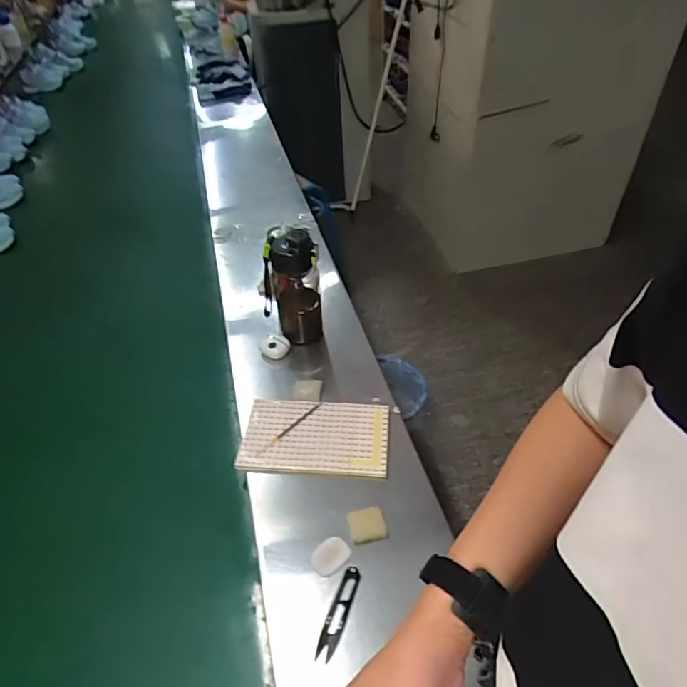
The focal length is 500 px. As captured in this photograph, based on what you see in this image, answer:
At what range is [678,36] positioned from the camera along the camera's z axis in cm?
177.3

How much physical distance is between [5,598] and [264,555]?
39.0 cm

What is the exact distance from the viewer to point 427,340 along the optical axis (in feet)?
6.605

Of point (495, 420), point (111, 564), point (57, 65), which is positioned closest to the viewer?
point (111, 564)

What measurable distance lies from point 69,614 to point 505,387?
58.73 inches

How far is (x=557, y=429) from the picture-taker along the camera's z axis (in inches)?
14.57

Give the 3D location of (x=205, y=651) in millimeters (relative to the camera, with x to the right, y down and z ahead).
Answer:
(-168, 374, 614)

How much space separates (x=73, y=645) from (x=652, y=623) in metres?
0.752

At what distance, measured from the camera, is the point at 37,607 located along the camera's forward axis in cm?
71.1

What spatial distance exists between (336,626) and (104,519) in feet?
1.364

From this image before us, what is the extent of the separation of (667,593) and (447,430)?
1.445 m

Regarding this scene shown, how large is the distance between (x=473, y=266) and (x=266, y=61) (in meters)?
1.280

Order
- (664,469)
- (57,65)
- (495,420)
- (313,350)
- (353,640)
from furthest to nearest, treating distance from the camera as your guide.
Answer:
(57,65) → (495,420) → (313,350) → (353,640) → (664,469)

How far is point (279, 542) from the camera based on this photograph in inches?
25.38

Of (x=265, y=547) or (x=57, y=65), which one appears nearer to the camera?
(x=265, y=547)

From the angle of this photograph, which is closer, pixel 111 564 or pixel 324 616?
pixel 324 616

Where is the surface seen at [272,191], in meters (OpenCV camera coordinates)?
(-0.188, -0.404, 1.338)

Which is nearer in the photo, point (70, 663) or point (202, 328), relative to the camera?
point (70, 663)

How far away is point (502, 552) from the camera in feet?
1.126

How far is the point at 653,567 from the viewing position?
0.226m

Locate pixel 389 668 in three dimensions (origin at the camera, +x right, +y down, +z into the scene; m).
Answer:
(0.029, 0.201, 0.313)

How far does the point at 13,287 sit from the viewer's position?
1120 mm

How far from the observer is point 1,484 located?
763 mm
